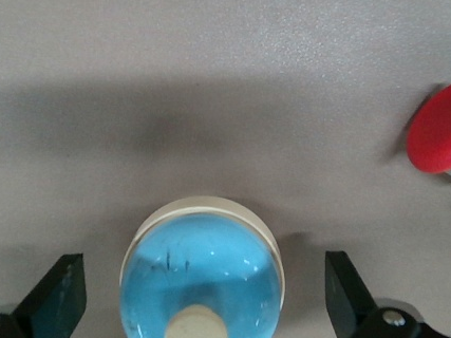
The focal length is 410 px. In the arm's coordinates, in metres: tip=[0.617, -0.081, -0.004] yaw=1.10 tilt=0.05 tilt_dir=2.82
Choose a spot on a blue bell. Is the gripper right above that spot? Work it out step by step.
Blue bell: pixel (201, 287)
Where the gripper would land: (204, 260)
Offset right in the image ≈ 0.001 m
Offset up in the image ≈ 0.005 m, after correcting for the viewing angle (in raw pixels, the point is below the landing spot)
Image right, in the arm's axes = (cos(yaw), sin(yaw)) = (cos(1.10), sin(1.10)) = (0.454, 0.891)
Image up, in the arm's axes = (-sin(yaw), cos(yaw)) = (-0.891, 0.454)
Move = offset right * image right + offset up * image up = 0.001 * (0.454, 0.891) + 0.005 * (-0.891, 0.454) = (-0.004, 0.003) m
Target = tip + move = (0.617, -0.081) + (-0.004, 0.003) = (0.613, -0.078) m
Distance to move = sqrt((-0.004)^2 + 0.003^2) = 0.005 m
Lined up (within 0.02 m)? 0.005 < 0.02, so yes
